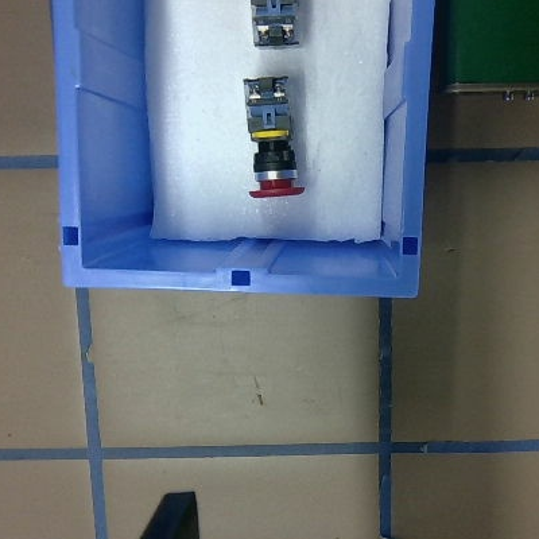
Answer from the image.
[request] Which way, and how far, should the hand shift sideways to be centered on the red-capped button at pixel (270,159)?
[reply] The side-to-side move that centers the gripper on the red-capped button at pixel (270,159) is 2.2 inches left.
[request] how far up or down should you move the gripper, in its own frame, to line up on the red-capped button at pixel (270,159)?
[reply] The gripper-frame vertical offset from the gripper line to the red-capped button at pixel (270,159) comes out to 4.4 inches up.
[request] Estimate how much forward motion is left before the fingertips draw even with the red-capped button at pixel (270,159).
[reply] The approach depth from the fingertips to the red-capped button at pixel (270,159) is about 10.7 inches.
